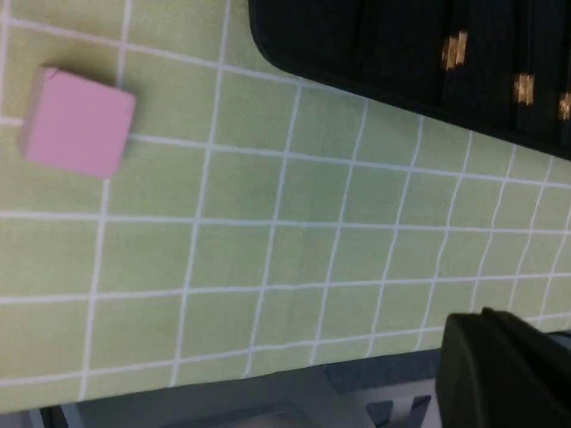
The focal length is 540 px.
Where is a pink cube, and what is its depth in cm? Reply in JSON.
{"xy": [79, 124], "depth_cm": 21.1}
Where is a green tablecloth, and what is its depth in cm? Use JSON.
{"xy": [243, 255], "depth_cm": 30.5}
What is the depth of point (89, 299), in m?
0.267
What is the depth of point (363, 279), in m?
0.356
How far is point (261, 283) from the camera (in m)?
0.316
